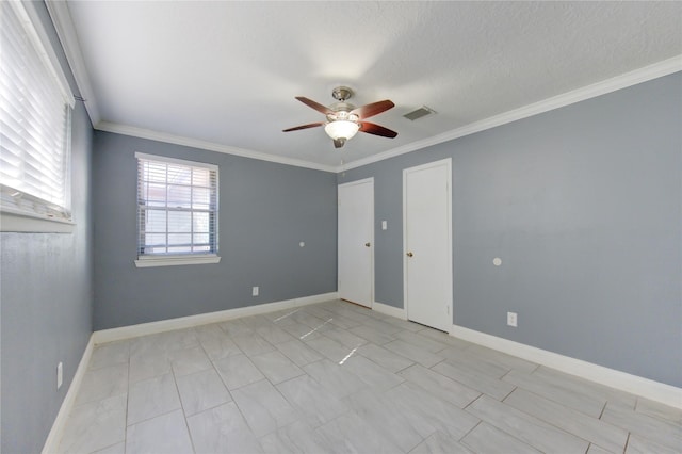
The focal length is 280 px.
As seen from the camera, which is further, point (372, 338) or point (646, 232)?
point (372, 338)

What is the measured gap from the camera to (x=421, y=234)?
3719 millimetres

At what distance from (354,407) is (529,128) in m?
2.99

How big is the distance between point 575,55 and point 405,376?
9.09 ft

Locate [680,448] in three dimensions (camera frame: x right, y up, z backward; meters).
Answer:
(1.98, -1.29, -1.60)

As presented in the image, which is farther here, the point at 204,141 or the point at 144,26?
the point at 204,141

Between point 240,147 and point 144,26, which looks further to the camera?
point 240,147

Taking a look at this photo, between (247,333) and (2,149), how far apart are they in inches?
110

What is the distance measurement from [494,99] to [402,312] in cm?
284

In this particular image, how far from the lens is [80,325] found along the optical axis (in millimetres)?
2346

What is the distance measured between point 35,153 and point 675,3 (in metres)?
3.47

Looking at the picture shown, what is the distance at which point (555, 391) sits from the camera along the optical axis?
215 centimetres

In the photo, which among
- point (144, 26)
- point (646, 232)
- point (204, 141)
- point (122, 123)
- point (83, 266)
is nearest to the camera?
point (144, 26)

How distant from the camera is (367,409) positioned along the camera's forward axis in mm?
1922

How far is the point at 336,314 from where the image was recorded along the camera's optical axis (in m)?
4.10

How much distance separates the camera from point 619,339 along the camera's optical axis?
2.21m

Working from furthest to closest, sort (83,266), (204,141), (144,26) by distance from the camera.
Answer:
(204,141) > (83,266) > (144,26)

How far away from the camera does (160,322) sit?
132 inches

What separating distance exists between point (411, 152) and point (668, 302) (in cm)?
282

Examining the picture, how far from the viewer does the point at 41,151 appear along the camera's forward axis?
1440 mm

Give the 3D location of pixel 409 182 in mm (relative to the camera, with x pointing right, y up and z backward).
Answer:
(973, 626, -3893)

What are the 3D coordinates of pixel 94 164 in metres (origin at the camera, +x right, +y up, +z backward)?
(-2.71, 0.69, -3.03)

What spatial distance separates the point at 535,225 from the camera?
8.84 ft
